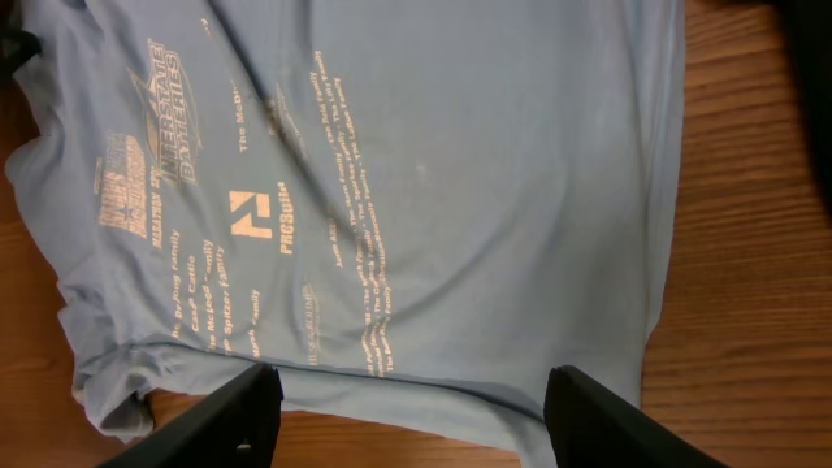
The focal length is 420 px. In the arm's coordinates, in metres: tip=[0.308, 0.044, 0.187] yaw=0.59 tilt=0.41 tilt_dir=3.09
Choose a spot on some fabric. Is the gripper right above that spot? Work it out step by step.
Fabric: at (345, 187)
Spot straight below the gripper: (513, 233)
Gap right in the picture: about -0.126 m
Gap up in the picture: about 0.026 m
Picture right, in the arm's axes = (cos(yaw), sin(yaw)) = (cos(0.59), sin(0.59)) = (0.831, 0.556)
Picture up, in the arm's axes = (-sin(yaw), cos(yaw)) = (-0.556, 0.831)
Move = gap right * picture right + gap up * picture up = -0.126 * (0.831, 0.556) + 0.026 * (-0.556, 0.831) = (-0.119, -0.048) m
New position = tip + move = (0.308, 0.044) + (-0.119, -0.048) = (0.189, -0.004) m
Length of the move = sqrt((-0.119)^2 + (-0.048)^2) = 0.128 m
Lined up (within 0.02 m)? 0.128 >= 0.02, so no
